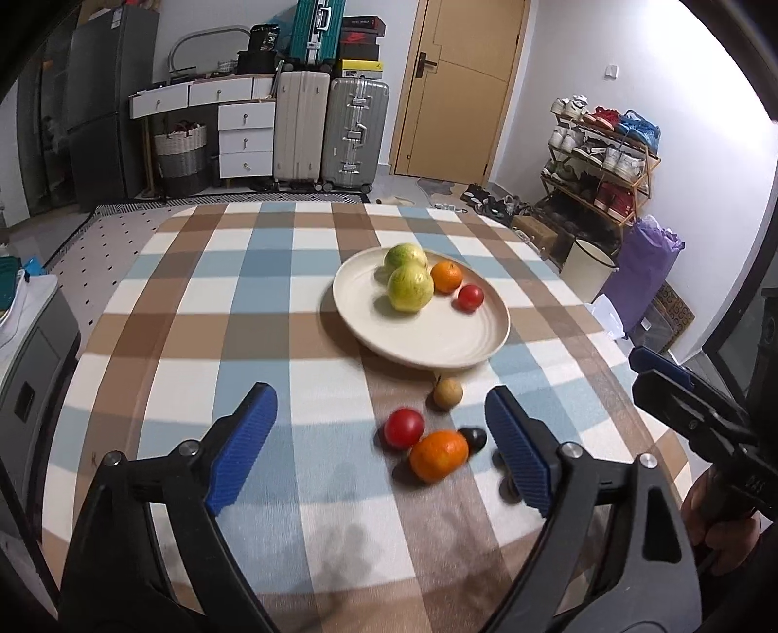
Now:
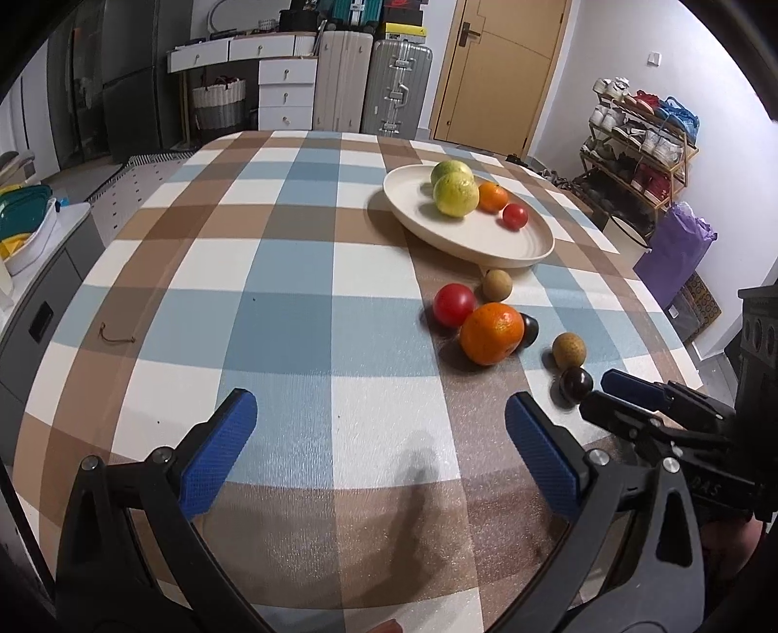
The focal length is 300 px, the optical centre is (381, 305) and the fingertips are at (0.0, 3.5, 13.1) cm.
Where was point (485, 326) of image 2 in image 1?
[429, 461]
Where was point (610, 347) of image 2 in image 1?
[566, 425]
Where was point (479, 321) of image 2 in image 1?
[424, 455]
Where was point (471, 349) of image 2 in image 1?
[420, 473]
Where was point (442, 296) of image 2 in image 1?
[392, 422]
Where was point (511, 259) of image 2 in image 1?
[463, 364]
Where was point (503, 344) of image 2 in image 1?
[448, 470]
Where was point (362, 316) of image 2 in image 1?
[320, 443]
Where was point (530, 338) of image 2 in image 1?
[478, 446]
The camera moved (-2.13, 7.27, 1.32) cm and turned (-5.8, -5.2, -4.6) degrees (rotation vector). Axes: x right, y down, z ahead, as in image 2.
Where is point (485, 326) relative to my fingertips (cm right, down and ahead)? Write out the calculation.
In image 1: (429, 461)
Lens distortion: too large to triangulate
Depth by eye: about 16.9 cm
Right of the camera: about 6.2 cm
Down from the camera: about 1.3 cm
From the fingertips = (right, down, depth) - fingertips = (6.2, 1.3, 16.9) - (0.0, 3.5, 13.1) = (6.2, -2.2, 3.8) cm
Between the fingers? no
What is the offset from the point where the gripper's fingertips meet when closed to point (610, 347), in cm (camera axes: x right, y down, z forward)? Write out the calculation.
In image 1: (566, 425)
Lens distortion: too large to triangulate
Depth by eye: about 22.6 cm
Right of the camera: about 22.2 cm
Down from the camera: about 4.1 cm
From the fingertips = (right, down, depth) - fingertips = (22.2, 4.1, 22.6) - (0.0, 3.5, 13.1) = (22.2, 0.6, 9.5) cm
Between the fingers? no
